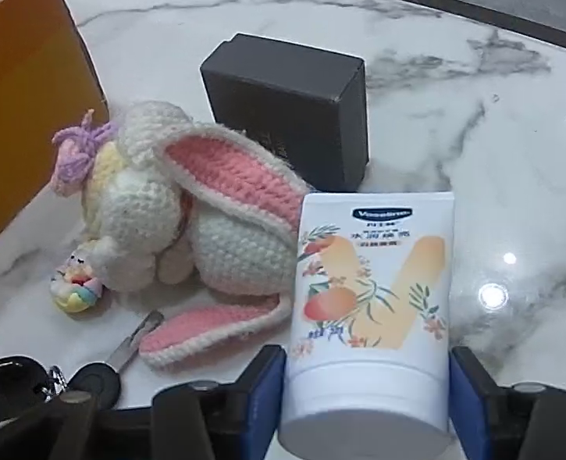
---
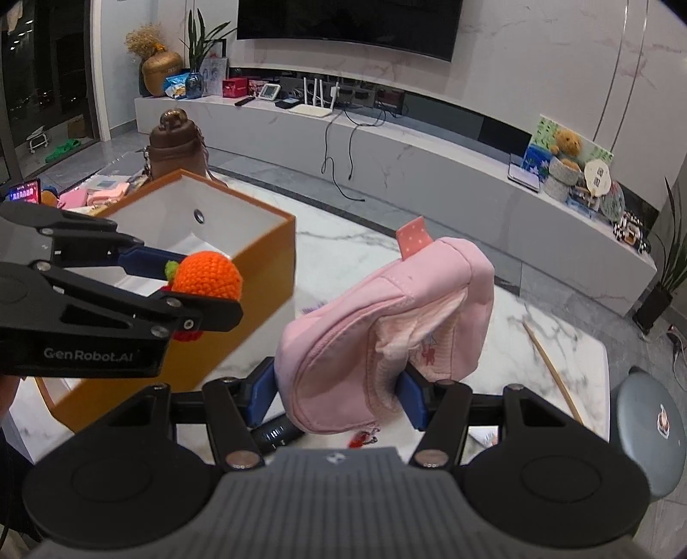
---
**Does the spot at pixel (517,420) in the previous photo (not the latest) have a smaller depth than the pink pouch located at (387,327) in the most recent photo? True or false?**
True.

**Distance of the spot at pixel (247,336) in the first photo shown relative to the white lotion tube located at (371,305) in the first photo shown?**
~130mm.

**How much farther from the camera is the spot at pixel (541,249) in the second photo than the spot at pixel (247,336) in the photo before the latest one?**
901mm.

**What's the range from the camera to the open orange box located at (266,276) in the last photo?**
~330mm.

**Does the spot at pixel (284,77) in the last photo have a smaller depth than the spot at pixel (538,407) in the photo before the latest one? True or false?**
False.

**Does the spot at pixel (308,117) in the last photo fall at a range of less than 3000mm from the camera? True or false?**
True.

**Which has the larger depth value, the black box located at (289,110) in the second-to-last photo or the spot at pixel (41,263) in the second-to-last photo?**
The spot at pixel (41,263) in the second-to-last photo.

